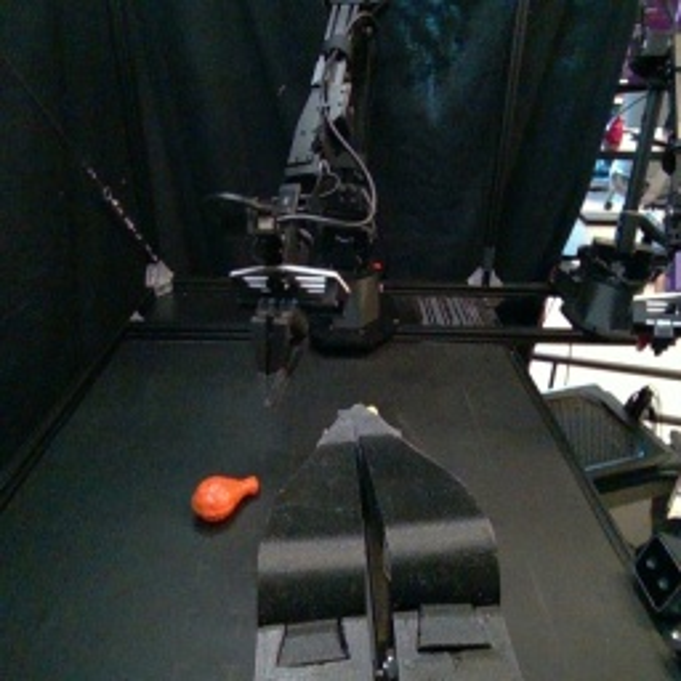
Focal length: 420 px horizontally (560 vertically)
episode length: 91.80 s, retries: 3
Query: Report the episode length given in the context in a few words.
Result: 91.80 s
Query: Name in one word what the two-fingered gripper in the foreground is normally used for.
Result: Grasping
Query: Could you estimate how far the point at [219, 589] is from the camera?
Result: 44.1 cm.
Query: Camera distance of the drumstick at [230, 490]?
Result: 50.5 cm.
Query: Taking the point at [142, 525] as the closer one, how much farther is the point at [477, 123]?
Result: 44.4 cm.
Query: Between the point at [575, 607] and the point at [482, 51], what's closest to the camera?
Result: The point at [575, 607].
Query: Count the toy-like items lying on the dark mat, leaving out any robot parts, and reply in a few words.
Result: Just one
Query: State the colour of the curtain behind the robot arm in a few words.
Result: Dark, nearly black teal
